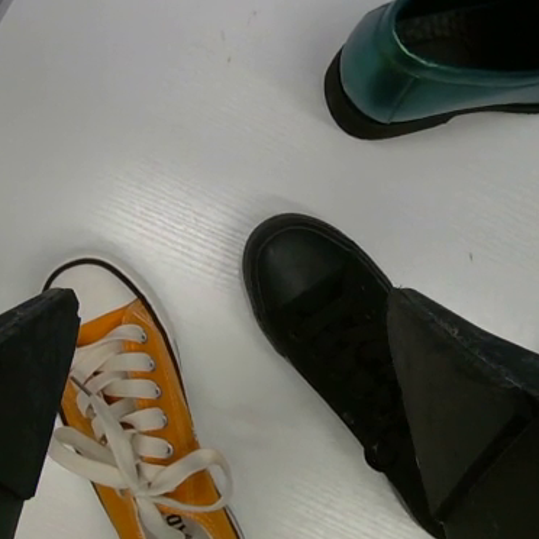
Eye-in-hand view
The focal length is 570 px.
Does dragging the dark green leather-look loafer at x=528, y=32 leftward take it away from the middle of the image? No.
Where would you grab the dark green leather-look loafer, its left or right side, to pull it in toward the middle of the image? Left.
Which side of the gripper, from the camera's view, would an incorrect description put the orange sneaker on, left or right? Right.
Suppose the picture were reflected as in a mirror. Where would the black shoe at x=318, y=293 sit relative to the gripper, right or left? Left.
